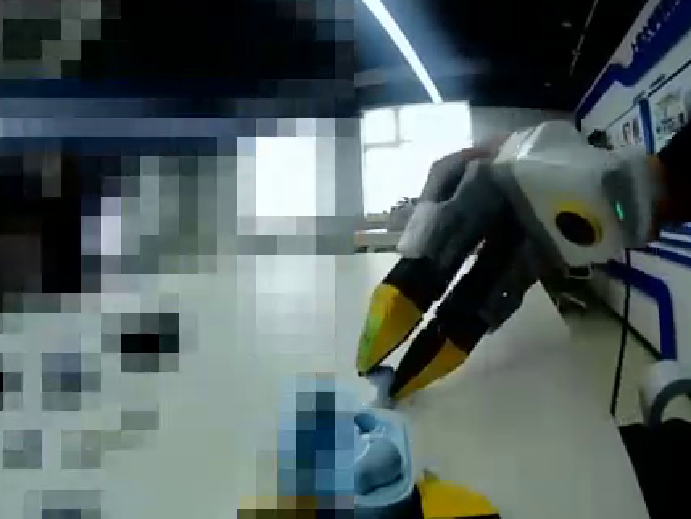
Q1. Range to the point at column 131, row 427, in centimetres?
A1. 14.9 centimetres.

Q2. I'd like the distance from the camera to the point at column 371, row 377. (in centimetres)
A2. 17.8 centimetres.

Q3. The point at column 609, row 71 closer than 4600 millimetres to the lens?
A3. Yep.

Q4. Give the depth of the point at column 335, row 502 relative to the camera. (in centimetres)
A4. 7.1 centimetres.

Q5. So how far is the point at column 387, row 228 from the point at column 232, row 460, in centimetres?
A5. 261.5 centimetres.

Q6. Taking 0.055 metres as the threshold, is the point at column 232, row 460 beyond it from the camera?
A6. Yep.

